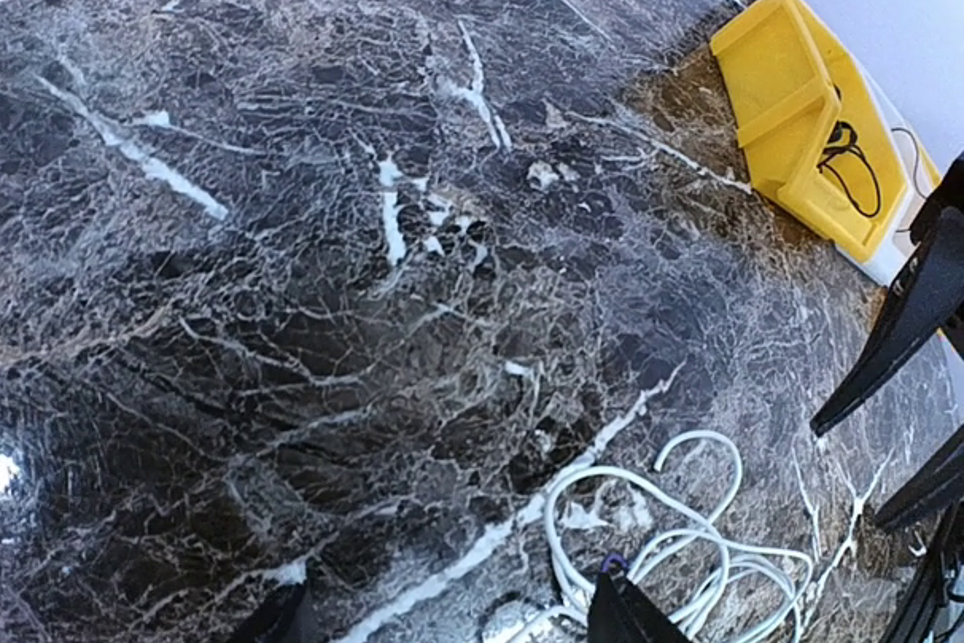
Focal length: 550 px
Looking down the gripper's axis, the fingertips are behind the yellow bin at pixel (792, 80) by 24.2 centimetres.
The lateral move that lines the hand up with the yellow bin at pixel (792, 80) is 21.3 centimetres to the right.
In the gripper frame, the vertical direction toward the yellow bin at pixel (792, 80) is up.
